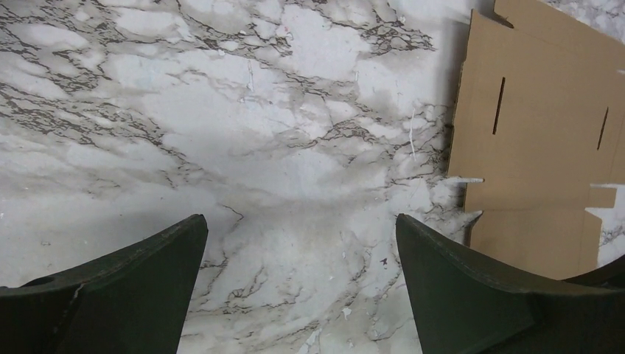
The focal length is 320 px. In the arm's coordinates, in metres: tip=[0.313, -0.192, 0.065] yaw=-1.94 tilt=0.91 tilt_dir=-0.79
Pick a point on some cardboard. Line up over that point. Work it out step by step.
Cardboard: pixel (539, 140)
Where the gripper would land: (262, 206)
Error right in the picture ≈ 0.285 m
Error up in the picture ≈ 0.048 m
Picture right, in the arm's axes = (cos(yaw), sin(yaw)) = (cos(-1.94), sin(-1.94)) = (-0.361, -0.933)
Picture up, in the arm's axes = (-sin(yaw), cos(yaw)) = (0.933, -0.361)
Move = error right × picture right + error up × picture up = 0.285 × (-0.361, -0.933) + 0.048 × (0.933, -0.361) = (-0.058, -0.283) m
Target = tip + move = (0.313, -0.192) + (-0.058, -0.283) = (0.255, -0.475) m
Length of the move = √((-0.058)² + (-0.283)²) = 0.289 m
Lined up already (within 0.02 m)? 0.289 ≥ 0.02, so no
